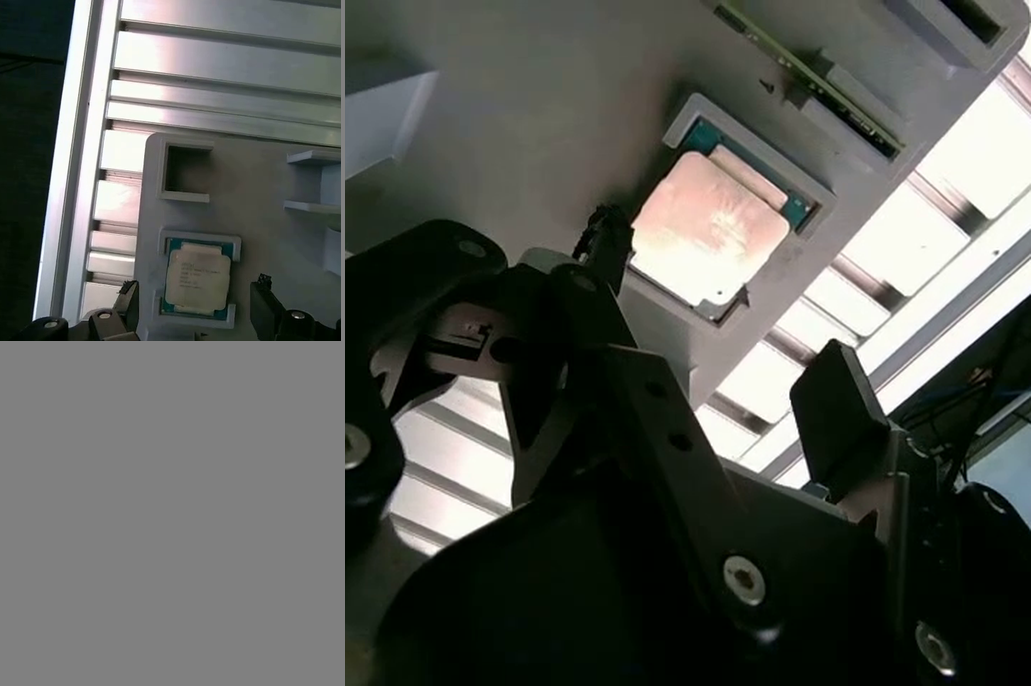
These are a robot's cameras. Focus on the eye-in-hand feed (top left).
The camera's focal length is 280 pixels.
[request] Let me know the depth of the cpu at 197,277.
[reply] About 0.193 m
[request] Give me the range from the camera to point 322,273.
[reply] About 0.207 m
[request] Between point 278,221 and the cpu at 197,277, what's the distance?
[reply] About 0.074 m
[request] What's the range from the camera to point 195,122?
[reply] About 0.220 m
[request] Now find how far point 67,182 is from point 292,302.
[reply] About 0.195 m
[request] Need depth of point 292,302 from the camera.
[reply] About 0.206 m
